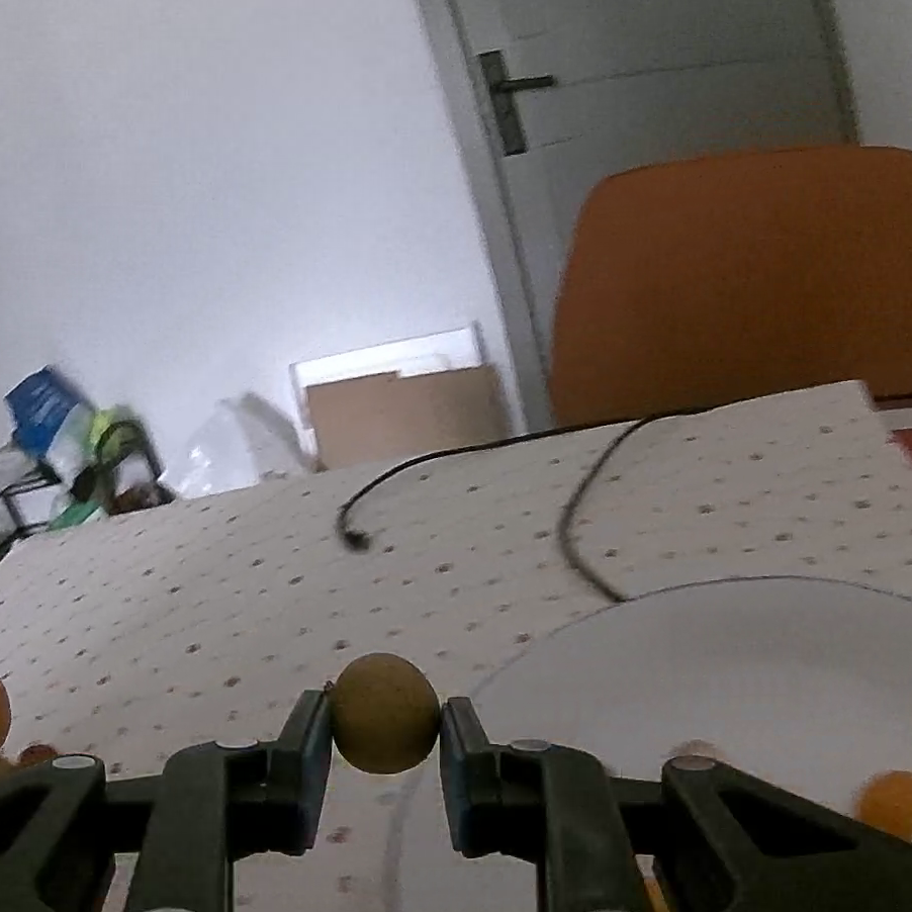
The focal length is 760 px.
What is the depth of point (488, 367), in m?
1.671
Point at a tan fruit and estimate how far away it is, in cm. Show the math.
Pixel: (382, 704)
Endpoints: (380, 654), (392, 773)
Span in pixels = √((392 - 380)² + (773 - 654)²) = 120 px
True span ≈ 2.1 cm
Depth = focal length · true span / span in pixels = 760 · 2.1 / 120 = 13.3 cm
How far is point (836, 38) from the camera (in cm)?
112.1
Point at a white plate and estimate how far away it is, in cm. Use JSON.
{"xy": [821, 686], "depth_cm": 22.9}
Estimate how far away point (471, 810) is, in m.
0.094
